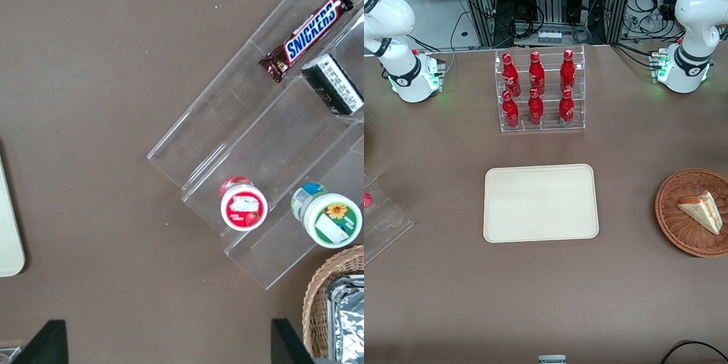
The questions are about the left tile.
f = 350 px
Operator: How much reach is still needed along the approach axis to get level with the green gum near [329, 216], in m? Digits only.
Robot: 0.198
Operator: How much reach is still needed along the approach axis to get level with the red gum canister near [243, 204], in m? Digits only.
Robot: 0.258
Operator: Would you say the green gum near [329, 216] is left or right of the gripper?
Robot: right
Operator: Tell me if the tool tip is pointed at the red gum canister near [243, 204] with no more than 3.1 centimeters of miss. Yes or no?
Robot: No
